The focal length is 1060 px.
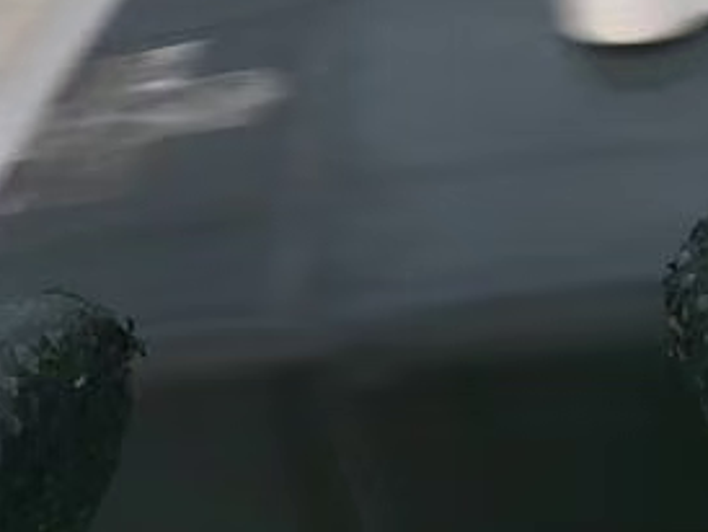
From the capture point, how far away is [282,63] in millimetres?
492

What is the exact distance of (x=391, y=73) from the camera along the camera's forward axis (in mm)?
455

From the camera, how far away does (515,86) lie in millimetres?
419

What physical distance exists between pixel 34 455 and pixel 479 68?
1.255 ft

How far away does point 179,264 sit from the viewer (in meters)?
0.37

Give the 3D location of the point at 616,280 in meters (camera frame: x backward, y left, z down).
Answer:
(-0.312, -0.077, 0.004)

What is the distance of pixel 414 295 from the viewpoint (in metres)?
0.33

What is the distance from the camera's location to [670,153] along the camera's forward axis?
35.7 centimetres

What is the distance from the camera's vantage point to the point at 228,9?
0.57m

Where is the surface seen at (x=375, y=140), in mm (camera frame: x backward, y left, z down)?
(-412, -8, -49)

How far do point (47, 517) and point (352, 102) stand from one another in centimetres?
37.6

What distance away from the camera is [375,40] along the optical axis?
0.49 metres

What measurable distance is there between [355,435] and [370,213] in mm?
84

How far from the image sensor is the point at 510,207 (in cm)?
35.5

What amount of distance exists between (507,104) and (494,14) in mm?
87

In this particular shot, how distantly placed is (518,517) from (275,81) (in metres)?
0.23

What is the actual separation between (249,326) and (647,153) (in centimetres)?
14.8

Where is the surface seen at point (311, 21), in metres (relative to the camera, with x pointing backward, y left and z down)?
(-0.525, 0.022, -0.123)
